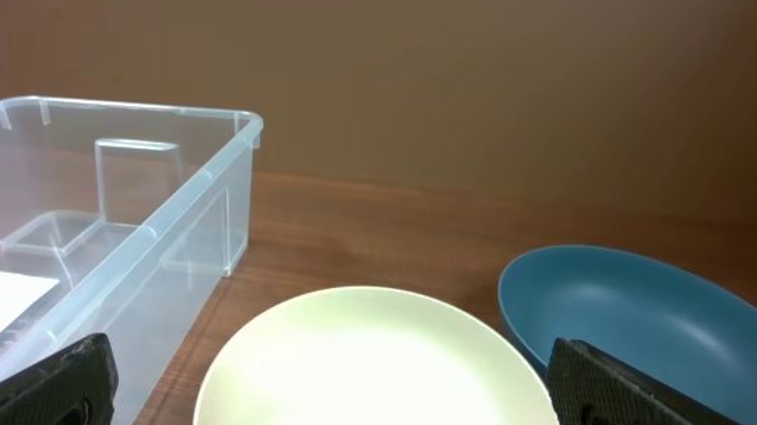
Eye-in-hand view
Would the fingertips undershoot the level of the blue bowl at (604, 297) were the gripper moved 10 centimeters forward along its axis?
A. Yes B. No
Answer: A.
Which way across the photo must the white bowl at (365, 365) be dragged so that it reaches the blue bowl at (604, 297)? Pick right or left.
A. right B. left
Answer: A.
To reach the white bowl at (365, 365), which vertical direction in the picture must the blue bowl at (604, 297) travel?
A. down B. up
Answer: A.
